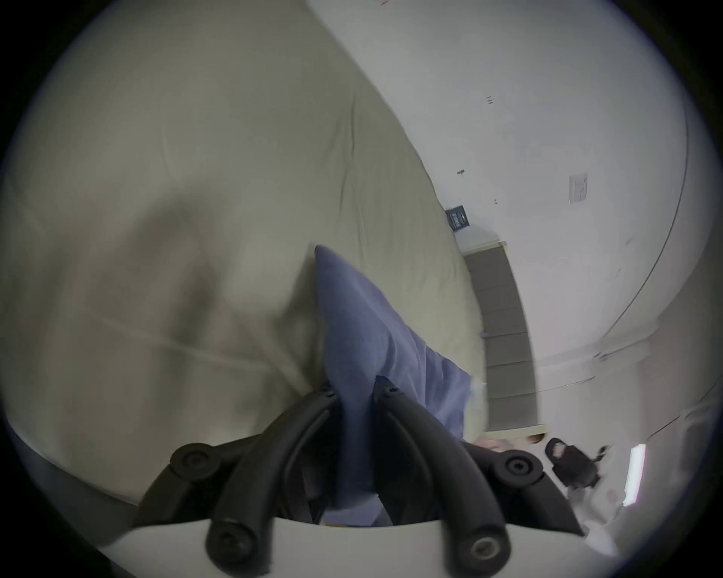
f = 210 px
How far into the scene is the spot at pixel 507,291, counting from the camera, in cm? 105.8 cm
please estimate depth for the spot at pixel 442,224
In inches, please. 32.5 in
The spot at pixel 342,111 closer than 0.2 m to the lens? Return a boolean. false
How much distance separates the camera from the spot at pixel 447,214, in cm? 122.2 cm
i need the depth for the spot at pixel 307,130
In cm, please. 17.6 cm
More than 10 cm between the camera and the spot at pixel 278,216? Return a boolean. true
